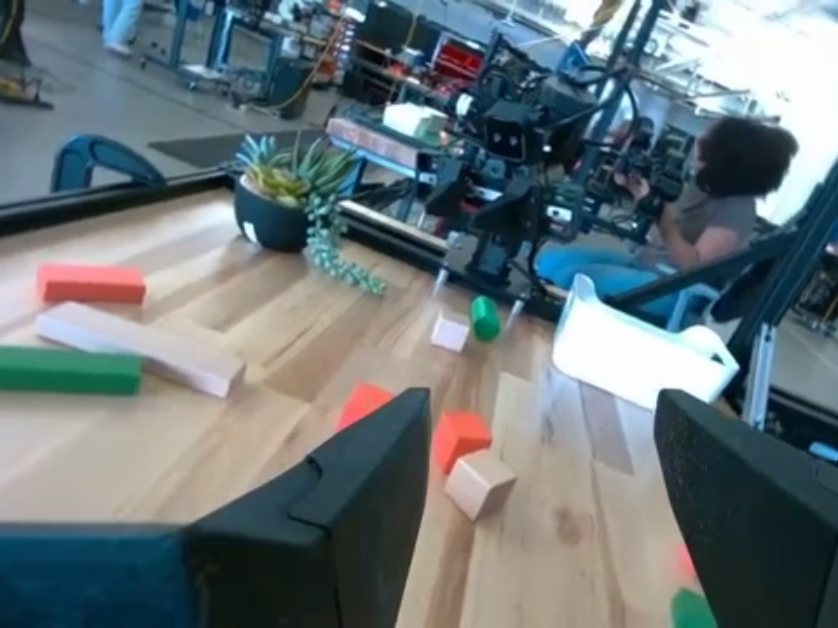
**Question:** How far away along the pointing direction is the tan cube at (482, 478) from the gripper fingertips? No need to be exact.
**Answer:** 8 inches.

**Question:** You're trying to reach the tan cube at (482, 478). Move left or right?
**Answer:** Left.

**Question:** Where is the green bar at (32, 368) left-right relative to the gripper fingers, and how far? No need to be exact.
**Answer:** Left: 11 inches.

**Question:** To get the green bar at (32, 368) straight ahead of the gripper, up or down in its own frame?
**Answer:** Down.

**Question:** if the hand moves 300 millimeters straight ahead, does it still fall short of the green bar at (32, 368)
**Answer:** No.

